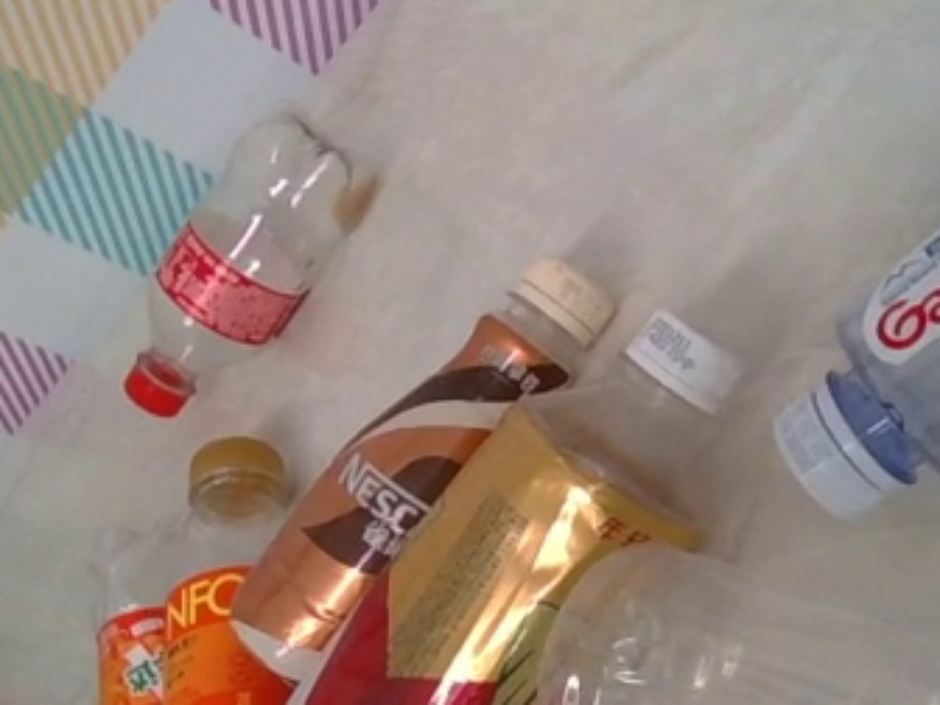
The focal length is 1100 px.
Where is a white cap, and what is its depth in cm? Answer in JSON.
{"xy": [672, 353], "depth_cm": 29.5}
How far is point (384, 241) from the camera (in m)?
0.491
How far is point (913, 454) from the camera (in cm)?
25.6
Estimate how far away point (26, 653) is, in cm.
63.2
